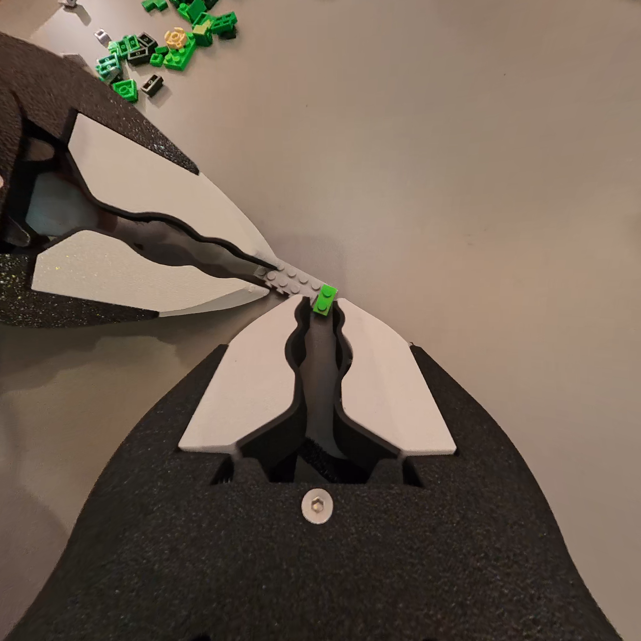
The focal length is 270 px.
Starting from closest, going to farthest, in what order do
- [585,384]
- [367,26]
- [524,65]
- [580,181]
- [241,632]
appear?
1. [241,632]
2. [585,384]
3. [580,181]
4. [524,65]
5. [367,26]

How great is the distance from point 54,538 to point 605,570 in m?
0.261

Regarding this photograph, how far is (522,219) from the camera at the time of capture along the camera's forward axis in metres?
0.151

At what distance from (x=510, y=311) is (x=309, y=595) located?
15.0 cm

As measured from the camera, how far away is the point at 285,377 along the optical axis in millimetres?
81

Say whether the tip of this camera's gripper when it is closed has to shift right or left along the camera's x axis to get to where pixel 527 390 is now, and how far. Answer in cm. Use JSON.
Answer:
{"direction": "right", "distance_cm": 10.2}

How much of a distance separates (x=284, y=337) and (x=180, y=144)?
179 mm

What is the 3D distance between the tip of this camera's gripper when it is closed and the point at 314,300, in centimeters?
0.8

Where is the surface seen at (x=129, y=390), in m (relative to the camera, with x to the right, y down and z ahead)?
(-0.109, 0.040, 0.153)

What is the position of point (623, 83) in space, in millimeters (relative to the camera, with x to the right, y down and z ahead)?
(183, -143, 162)

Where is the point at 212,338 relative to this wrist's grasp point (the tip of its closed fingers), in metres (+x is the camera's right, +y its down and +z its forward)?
(-0.062, 0.020, 0.012)

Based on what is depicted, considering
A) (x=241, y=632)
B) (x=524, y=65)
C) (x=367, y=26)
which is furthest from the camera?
(x=367, y=26)

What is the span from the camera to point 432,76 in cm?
17.8

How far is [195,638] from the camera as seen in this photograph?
36 mm

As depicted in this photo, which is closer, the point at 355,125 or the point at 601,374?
the point at 601,374

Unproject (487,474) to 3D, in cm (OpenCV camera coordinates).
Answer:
(3.6, 3.3, 5.8)

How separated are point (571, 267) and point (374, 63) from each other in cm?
18.2

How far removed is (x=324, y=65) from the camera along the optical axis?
18.9 cm

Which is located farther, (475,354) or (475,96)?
(475,96)

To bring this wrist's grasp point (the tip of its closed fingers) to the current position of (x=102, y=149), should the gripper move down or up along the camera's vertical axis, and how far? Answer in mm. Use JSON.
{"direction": "up", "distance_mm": 53}

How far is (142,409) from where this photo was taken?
0.150 meters

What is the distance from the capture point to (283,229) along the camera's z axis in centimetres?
16.5

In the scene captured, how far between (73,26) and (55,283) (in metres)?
0.286

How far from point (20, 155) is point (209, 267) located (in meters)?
0.085

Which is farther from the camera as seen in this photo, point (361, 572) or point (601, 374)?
point (601, 374)

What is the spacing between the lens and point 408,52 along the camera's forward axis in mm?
184

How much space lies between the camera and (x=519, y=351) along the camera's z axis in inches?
5.37
